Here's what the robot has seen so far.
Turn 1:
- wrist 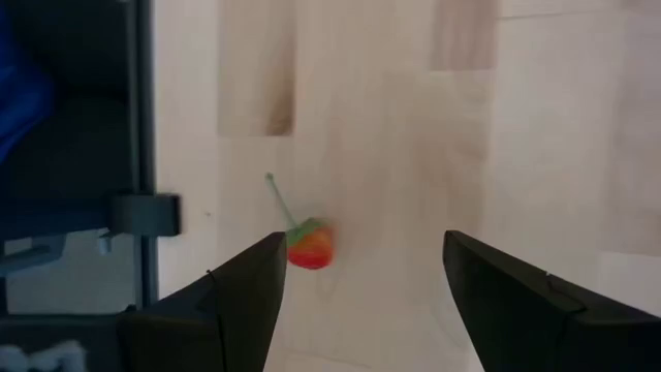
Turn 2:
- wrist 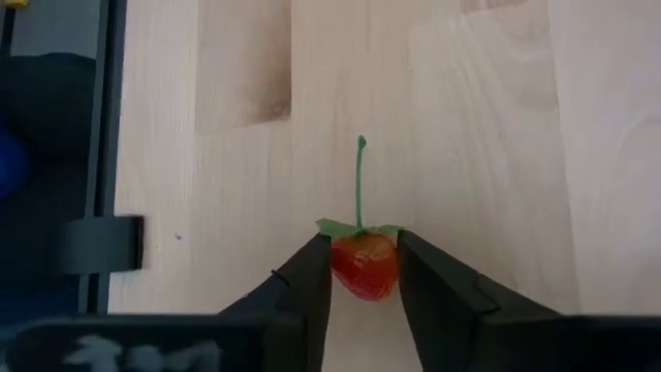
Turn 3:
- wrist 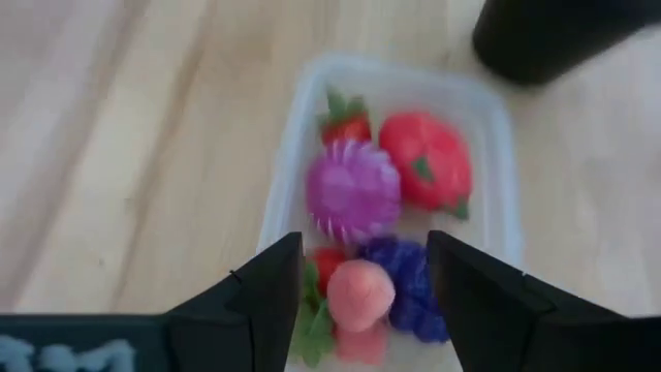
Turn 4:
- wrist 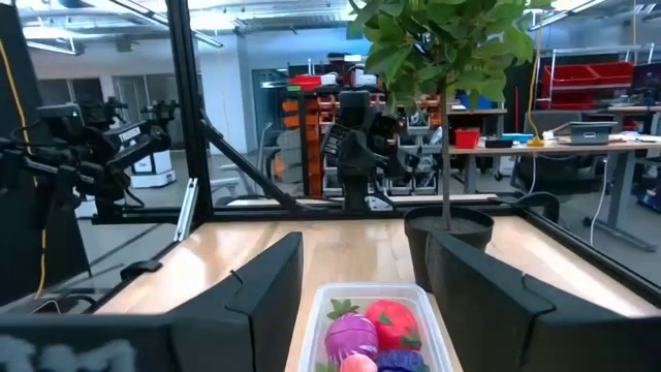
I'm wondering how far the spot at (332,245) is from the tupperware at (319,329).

0.308 m

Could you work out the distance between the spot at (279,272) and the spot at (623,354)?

0.059 m

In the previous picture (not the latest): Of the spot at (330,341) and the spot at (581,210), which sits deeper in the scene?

the spot at (581,210)

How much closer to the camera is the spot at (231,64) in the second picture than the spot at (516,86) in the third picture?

0.122 m

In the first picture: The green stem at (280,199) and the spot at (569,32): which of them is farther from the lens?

the green stem at (280,199)

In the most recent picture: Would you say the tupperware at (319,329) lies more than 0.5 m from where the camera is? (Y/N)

N

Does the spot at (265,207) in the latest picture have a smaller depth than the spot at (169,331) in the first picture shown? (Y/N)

N

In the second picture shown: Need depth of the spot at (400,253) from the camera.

0.097 m

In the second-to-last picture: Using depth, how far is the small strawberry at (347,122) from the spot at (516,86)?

0.165 m

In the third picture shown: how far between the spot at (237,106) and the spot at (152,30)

0.088 m

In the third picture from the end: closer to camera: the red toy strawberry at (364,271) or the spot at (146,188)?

the red toy strawberry at (364,271)

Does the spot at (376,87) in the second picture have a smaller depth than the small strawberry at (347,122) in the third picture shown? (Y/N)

Y

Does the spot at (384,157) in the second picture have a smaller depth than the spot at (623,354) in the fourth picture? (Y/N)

N

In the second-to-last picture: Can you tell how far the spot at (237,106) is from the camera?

0.226 m

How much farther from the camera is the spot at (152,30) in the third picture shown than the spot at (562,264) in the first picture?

0.094 m

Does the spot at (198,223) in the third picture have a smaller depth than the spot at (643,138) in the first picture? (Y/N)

N

